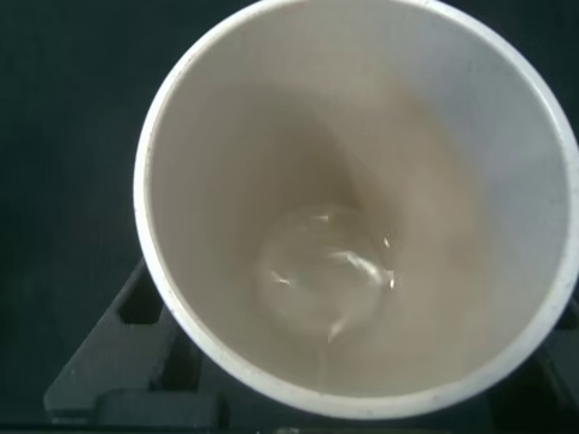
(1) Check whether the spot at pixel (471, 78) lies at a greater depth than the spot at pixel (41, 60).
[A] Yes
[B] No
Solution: [B]
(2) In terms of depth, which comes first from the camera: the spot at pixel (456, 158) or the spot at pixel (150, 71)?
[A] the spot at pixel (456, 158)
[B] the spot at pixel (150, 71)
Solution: [A]
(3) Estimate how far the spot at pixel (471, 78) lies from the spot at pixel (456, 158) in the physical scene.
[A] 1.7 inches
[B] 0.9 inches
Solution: [B]
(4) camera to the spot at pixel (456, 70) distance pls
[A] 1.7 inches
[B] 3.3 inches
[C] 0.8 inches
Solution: [B]
